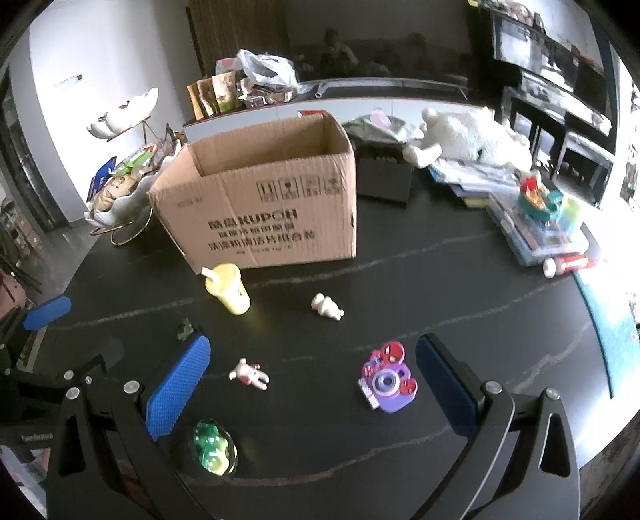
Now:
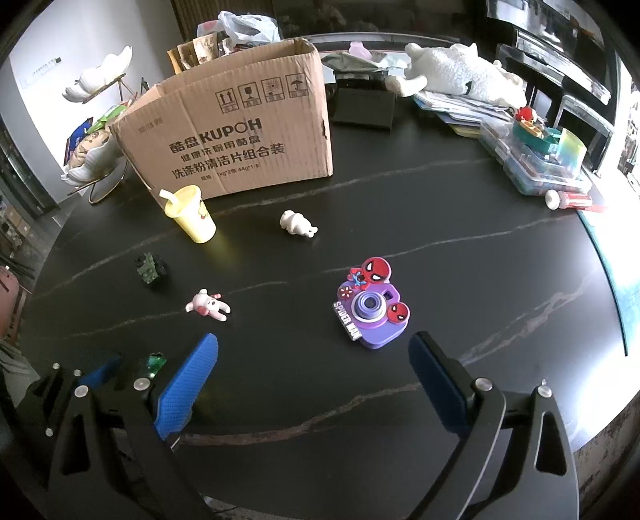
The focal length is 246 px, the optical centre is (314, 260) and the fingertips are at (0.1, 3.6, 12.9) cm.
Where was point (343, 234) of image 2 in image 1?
[366, 316]
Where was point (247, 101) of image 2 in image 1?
[286, 194]
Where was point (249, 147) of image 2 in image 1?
[284, 232]
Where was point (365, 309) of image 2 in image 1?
[383, 385]
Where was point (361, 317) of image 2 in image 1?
[379, 391]
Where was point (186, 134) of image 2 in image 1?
[225, 215]
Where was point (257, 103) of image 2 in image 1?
[295, 196]
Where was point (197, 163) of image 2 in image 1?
[233, 240]
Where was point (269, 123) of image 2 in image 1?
[304, 213]
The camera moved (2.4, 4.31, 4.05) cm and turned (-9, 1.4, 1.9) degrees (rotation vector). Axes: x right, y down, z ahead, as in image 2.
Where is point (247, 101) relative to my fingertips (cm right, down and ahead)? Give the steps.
In image 1: (286, 194)
Lens distortion: too large to triangulate
Estimated depth ~ 18.3 cm
Right of the camera ~ -6.0 cm
Down from the camera ~ -14.4 cm
From the fingertips = (right, down, depth) - fingertips = (-6.0, -14.4, 18.3) - (0.1, 3.6, 12.9) = (-6.1, -18.0, 5.4) cm
Between the fingers? no
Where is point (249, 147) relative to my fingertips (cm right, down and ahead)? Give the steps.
In image 1: (284, 232)
Lens distortion: too large to triangulate
Estimated depth ~ 22.9 cm
Right of the camera ~ -6.7 cm
Down from the camera ~ -11.8 cm
From the fingertips = (right, down, depth) - fingertips = (-6.7, -11.8, 22.9) - (0.1, 3.6, 12.9) = (-6.8, -15.4, 10.0) cm
Between the fingers? no
